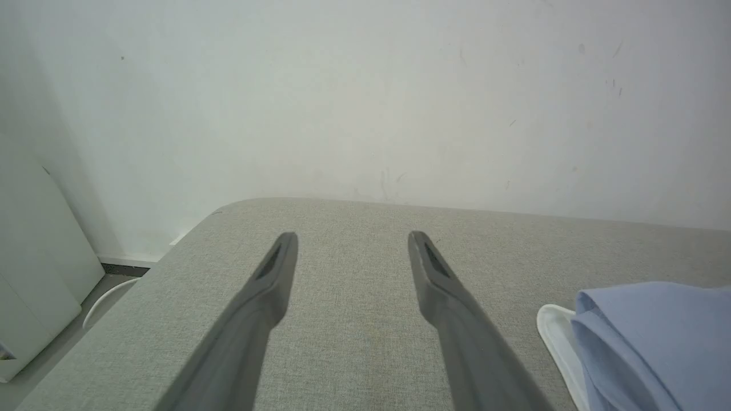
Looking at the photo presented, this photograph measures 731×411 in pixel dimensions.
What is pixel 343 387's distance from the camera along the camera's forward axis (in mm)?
205

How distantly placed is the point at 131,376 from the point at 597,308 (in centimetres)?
37.1

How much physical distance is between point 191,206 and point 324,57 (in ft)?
1.647

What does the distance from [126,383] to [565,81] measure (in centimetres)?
71.2

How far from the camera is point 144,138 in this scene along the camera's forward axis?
61.7cm

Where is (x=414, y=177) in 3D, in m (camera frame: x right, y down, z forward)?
(0.113, -0.046, 0.622)

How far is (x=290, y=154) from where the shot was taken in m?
0.620

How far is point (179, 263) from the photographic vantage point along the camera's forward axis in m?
0.332

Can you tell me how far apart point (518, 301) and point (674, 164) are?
60.7cm

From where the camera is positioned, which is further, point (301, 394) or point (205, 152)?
point (205, 152)

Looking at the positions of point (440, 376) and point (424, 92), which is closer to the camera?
point (440, 376)

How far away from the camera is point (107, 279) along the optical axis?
81.1 cm

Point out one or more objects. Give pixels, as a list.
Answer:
- blue folds (656,336)

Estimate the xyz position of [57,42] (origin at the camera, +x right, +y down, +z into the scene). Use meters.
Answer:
(-0.603, -0.309, 0.515)

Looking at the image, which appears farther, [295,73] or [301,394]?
[295,73]

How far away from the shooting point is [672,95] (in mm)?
489

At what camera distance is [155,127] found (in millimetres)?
602

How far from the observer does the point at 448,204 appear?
2.129 ft
